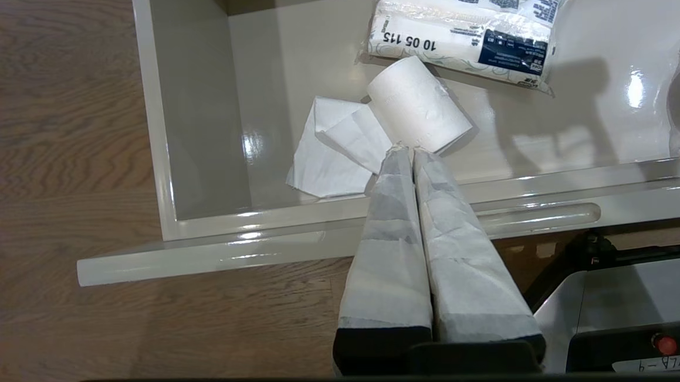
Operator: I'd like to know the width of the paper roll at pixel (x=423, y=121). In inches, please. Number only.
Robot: 4.0
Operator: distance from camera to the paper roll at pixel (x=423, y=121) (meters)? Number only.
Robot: 0.390
